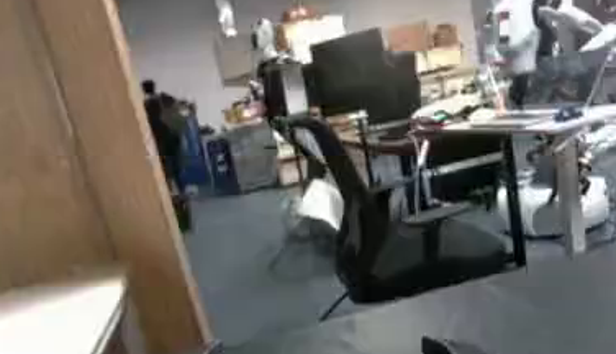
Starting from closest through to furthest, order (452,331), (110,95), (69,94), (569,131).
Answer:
(452,331) → (110,95) → (69,94) → (569,131)

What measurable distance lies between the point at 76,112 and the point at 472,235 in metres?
1.262

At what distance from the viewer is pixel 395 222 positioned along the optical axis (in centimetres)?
169.4

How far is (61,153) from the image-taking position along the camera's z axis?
4.360 ft

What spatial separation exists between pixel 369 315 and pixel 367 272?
1122mm

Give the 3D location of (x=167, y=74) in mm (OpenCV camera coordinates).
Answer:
(-1444, -1045, 5643)

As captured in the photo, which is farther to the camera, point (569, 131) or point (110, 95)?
point (569, 131)

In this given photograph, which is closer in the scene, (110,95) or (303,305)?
(110,95)

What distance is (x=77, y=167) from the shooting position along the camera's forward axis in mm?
1343

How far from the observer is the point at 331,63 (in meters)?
2.487

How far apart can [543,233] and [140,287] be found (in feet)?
7.715

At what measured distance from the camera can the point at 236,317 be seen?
288.7 cm

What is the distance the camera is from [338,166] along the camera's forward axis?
1.772m

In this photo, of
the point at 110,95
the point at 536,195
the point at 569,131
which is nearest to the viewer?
the point at 110,95

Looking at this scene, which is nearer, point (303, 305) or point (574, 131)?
point (574, 131)

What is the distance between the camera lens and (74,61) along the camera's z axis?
117.3 centimetres

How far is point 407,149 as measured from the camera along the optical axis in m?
2.407

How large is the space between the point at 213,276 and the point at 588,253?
319.1 centimetres

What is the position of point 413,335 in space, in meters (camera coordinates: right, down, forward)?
(0.114, 0.170, 0.571)

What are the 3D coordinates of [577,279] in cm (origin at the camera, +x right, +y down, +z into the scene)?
(30.7, 11.7, 61.1)

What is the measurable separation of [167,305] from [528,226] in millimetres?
2326

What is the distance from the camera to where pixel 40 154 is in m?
1.317

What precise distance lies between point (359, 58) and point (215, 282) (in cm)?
180.0
